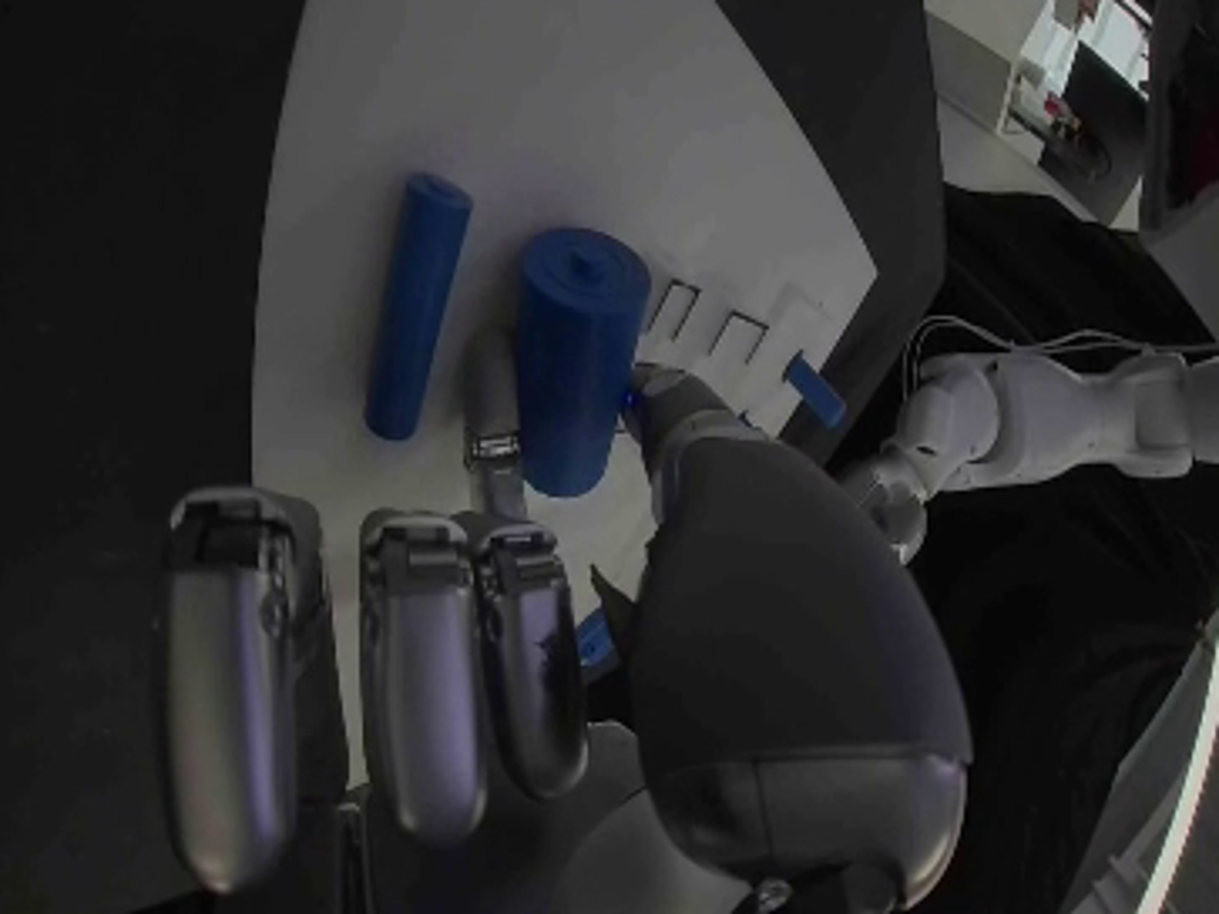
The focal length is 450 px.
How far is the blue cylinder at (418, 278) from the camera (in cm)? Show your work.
Real size: about 5.0 cm
Edges: (380, 433), (442, 182)
Size in the image = sqrt((442 - 380)^2 + (433 - 182)^2) = 259 px
Distance = focal length * real size / size in the image = 450 * 5.0 / 259 = 8.7 cm
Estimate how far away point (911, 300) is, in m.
0.454
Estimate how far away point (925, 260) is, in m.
0.397
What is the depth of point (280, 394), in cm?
9.4
